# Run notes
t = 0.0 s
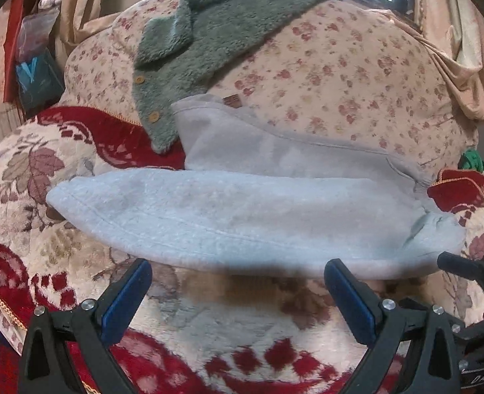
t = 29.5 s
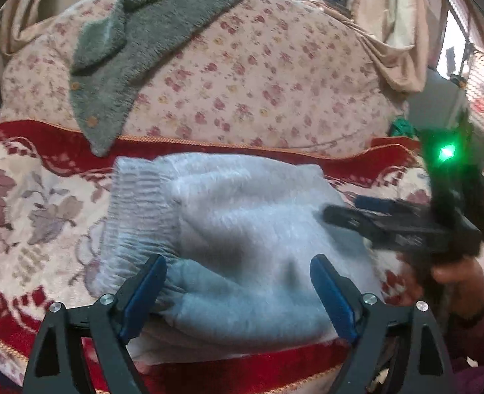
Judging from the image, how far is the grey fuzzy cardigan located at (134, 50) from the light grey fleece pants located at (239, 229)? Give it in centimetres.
48.4
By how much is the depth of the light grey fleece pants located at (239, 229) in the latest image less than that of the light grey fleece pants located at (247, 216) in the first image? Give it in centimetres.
10.7
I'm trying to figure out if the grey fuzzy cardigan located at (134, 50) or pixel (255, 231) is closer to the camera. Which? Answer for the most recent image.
pixel (255, 231)
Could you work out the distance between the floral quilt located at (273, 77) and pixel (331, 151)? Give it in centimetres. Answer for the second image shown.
29.0
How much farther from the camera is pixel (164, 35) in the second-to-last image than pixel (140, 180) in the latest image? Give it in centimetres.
20.5
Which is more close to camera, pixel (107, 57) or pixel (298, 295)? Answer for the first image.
pixel (298, 295)
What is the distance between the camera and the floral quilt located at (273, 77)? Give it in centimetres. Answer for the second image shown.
49.2
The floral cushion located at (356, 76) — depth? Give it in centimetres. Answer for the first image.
40.3
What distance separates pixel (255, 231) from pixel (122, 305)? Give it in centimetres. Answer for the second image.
11.0
